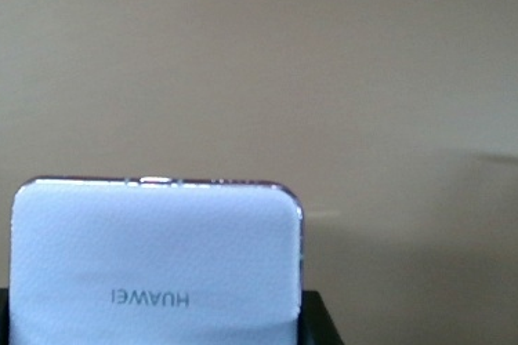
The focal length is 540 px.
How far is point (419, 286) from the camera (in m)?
0.284
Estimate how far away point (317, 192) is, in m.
0.282
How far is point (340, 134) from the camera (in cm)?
28.6
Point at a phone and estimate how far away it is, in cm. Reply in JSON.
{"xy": [156, 286], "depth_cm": 14.1}
